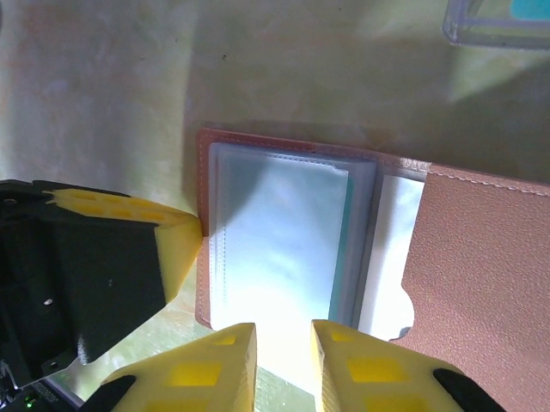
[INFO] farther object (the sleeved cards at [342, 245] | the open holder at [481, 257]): the sleeved cards
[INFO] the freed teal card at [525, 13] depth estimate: 9cm
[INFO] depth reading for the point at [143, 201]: 16cm
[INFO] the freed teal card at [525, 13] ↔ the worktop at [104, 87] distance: 19cm
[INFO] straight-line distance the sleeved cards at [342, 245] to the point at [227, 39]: 10cm
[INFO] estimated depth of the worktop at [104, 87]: 18cm
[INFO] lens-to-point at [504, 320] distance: 10cm
